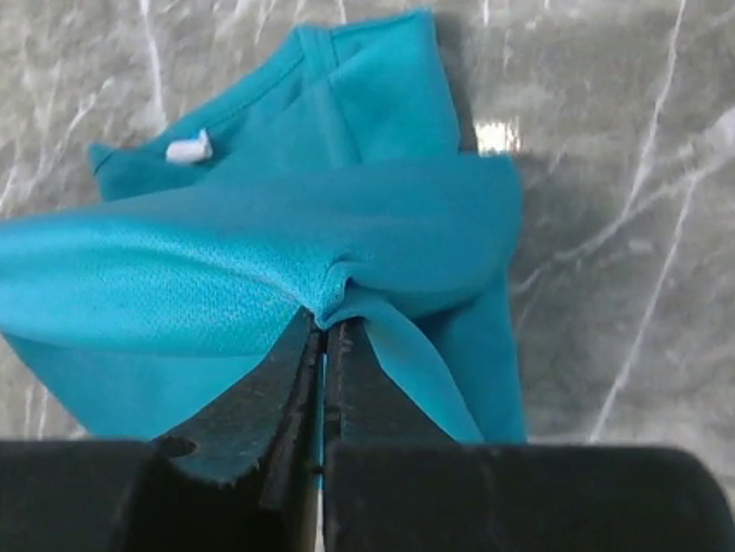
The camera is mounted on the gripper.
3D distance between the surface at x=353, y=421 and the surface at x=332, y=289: 6.1 centimetres
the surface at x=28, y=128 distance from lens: 38.5 centimetres
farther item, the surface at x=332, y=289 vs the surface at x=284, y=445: The surface at x=332, y=289
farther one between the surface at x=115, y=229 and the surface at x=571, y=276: The surface at x=571, y=276
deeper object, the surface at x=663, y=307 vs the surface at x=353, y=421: The surface at x=663, y=307
